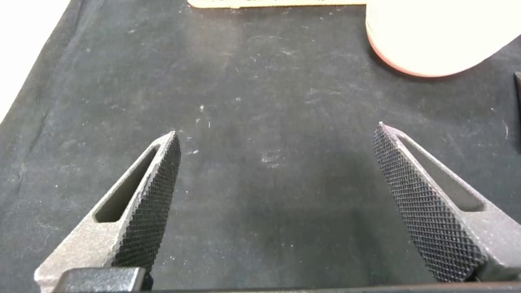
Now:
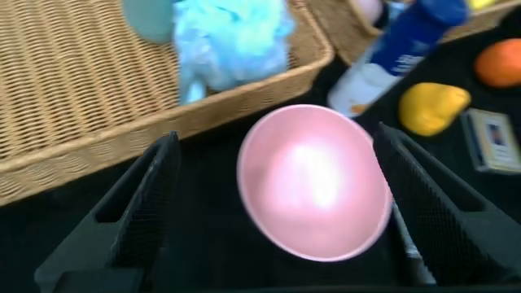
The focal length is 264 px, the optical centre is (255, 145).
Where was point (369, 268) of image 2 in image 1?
hidden
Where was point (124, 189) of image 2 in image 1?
on the gripper
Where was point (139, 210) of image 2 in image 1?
on the gripper
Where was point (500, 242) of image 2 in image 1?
on the gripper
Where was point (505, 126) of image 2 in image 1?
out of view
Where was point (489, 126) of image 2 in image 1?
out of view
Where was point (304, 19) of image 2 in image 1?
out of view
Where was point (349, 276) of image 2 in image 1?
hidden
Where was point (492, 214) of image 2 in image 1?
on the gripper
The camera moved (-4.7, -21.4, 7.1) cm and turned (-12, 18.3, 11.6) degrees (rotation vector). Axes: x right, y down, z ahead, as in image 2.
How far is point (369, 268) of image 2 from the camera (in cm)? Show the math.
Match in image 1: hidden, so can't triangulate
Depth ≈ 29.2 cm
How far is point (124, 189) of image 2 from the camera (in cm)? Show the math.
Match in image 1: it moves with the camera, so can't triangulate
Depth ≈ 8.4 cm
